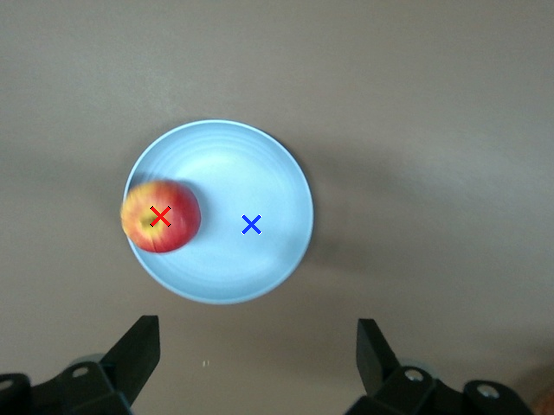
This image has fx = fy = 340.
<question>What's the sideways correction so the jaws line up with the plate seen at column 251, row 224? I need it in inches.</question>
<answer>Taken left-right from the claw, the plate seen at column 251, row 224 is located 0.8 in to the left.</answer>
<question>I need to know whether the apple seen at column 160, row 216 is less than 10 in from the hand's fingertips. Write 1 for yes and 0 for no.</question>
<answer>1</answer>
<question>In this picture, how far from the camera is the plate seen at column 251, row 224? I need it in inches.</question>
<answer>The camera is separated from the plate seen at column 251, row 224 by 14.8 in.</answer>
